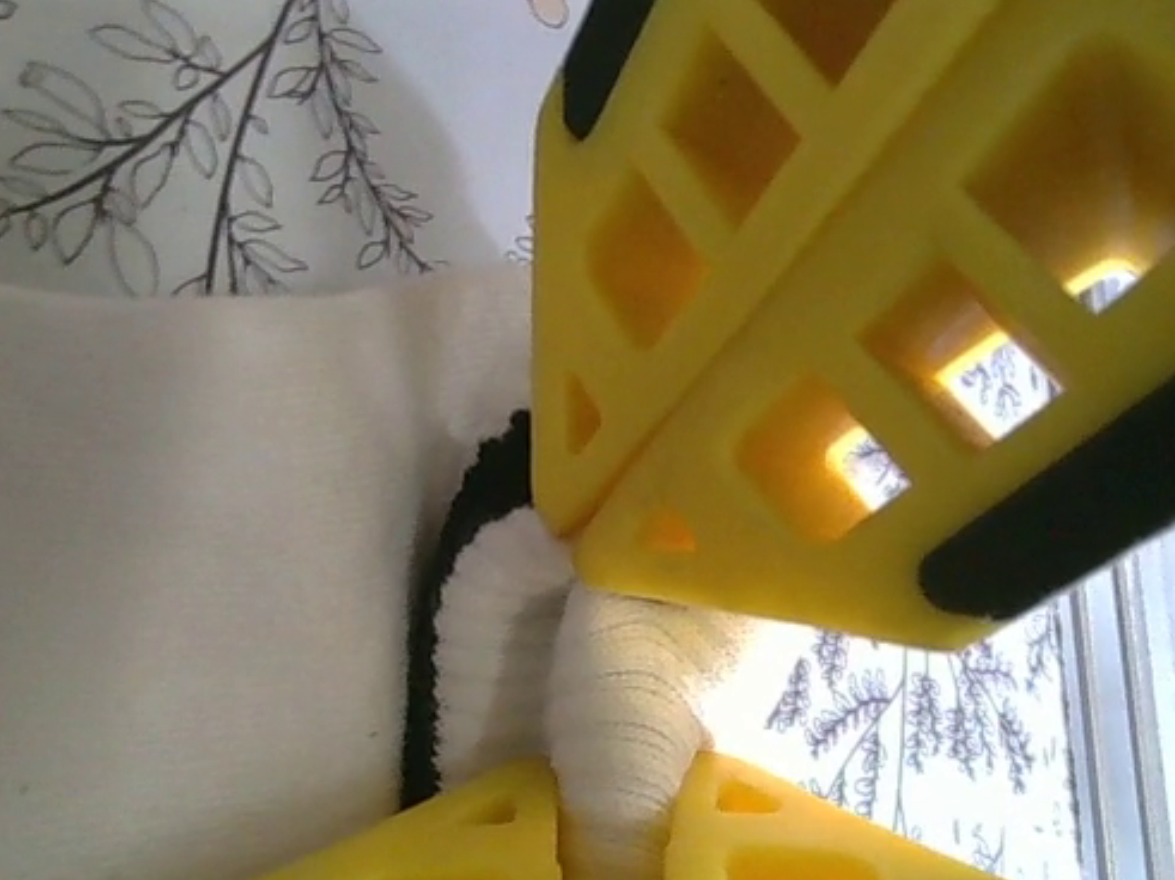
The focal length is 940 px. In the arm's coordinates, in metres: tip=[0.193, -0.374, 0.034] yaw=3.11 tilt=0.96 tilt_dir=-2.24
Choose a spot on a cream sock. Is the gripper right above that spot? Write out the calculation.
Cream sock: at (104, 615)
Going straight down, the gripper lands at: (487, 802)
Error right in the picture ~ -0.045 m
Error up in the picture ~ 0.019 m
Picture right, in the arm's axes = (cos(yaw), sin(yaw)) = (cos(3.11), sin(3.11)) = (-1.000, 0.032)
Picture up, in the arm's axes = (-sin(yaw), cos(yaw)) = (-0.032, -1.000)
Move = error right * picture right + error up * picture up = -0.045 * (-1.000, 0.032) + 0.019 * (-0.032, -1.000) = (0.044, -0.020) m
Target = tip + move = (0.193, -0.374) + (0.044, -0.020) = (0.237, -0.394) m
Distance to move = sqrt(0.044**2 + (-0.020)**2) = 0.048 m
Lined up (within 0.02 m)? 0.048 >= 0.02, so no
